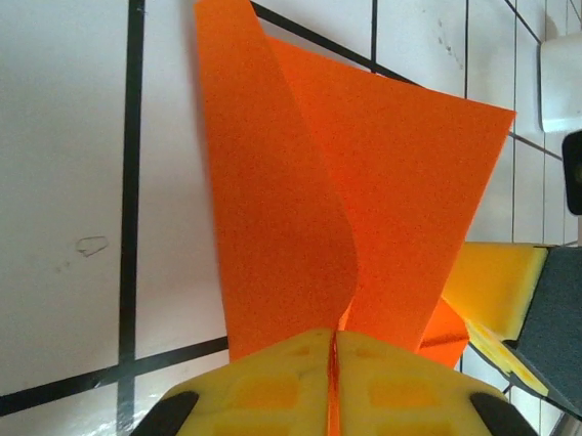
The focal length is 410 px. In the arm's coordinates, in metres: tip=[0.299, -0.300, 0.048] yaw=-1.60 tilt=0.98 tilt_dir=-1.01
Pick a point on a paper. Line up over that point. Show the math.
Paper: pixel (349, 172)
Where the gripper would land: (266, 332)
Offset right in the picture ≈ 0.012 m
Offset up in the picture ≈ 0.042 m
Picture right, in the arm's axes = (cos(yaw), sin(yaw)) = (cos(-1.60), sin(-1.60)) = (-0.029, -1.000)
Picture up, in the arm's axes = (-sin(yaw), cos(yaw)) = (1.000, -0.029)
Move = offset right × picture right + offset up × picture up = 0.012 × (-0.029, -1.000) + 0.042 × (1.000, -0.029) = (0.042, -0.013) m
Goal = tip + move = (0.299, -0.300) + (0.042, -0.013) = (0.341, -0.313) m
Distance to move = √(0.042² + (-0.013)²) = 0.044 m
Lined up to begin with (within 0.02 m)? 0.044 ≥ 0.02, so no
